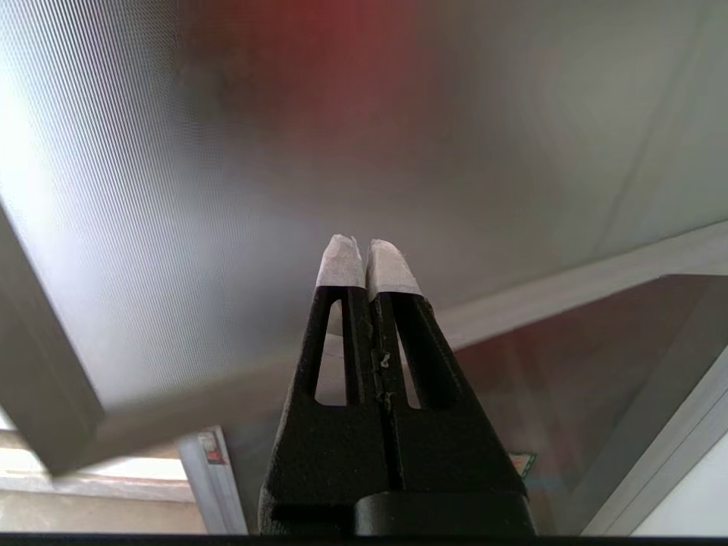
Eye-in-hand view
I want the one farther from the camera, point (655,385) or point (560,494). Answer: point (560,494)
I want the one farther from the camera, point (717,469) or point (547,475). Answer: point (547,475)
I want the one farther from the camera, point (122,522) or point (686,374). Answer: point (122,522)
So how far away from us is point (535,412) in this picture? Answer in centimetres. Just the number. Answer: 58.1
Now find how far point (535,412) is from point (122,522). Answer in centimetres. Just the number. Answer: 98.0
